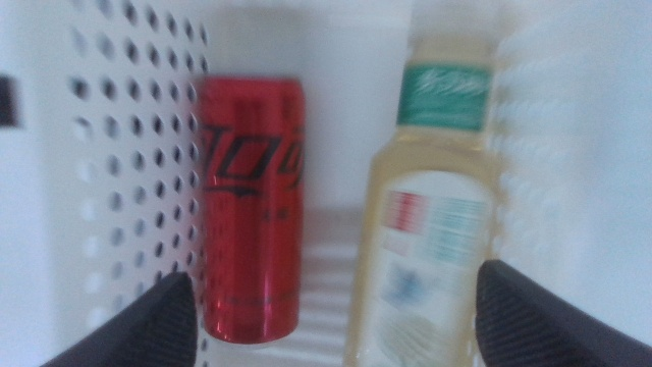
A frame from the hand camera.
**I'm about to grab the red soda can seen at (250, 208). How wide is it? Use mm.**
About 50 millimeters.

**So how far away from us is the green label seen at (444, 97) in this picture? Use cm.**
About 20 centimeters.

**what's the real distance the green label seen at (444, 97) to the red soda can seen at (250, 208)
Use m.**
About 0.11 meters.

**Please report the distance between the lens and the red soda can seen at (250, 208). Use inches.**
About 9 inches.

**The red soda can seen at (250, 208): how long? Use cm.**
About 13 centimeters.

